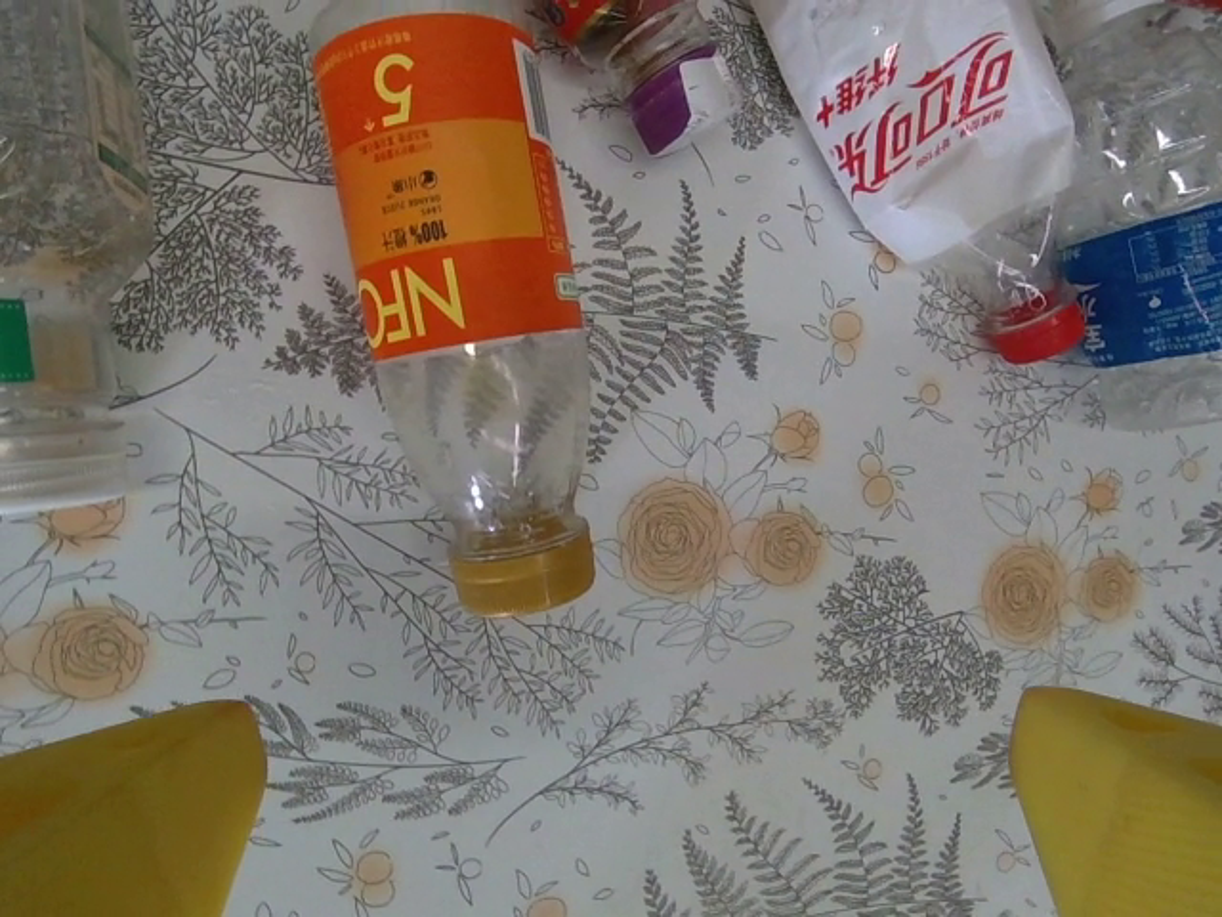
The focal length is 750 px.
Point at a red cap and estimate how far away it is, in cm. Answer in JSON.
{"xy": [1033, 333], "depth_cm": 26.2}
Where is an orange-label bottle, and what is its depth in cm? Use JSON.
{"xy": [434, 115], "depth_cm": 17.2}
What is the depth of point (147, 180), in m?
0.195
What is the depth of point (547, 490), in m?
0.205
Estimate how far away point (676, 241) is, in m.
0.252
